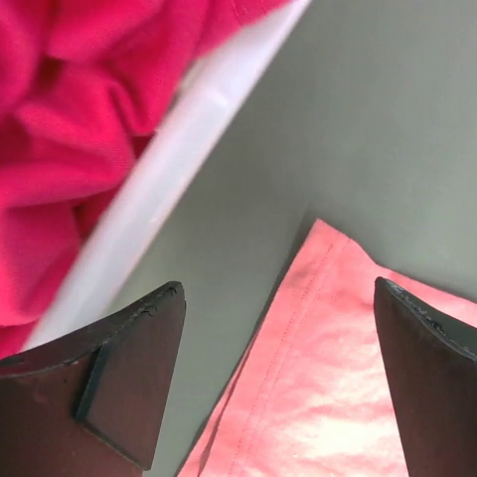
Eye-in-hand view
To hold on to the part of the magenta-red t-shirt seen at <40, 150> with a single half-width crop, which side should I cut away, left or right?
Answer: right
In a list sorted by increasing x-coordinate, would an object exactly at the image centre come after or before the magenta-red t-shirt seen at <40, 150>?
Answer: after
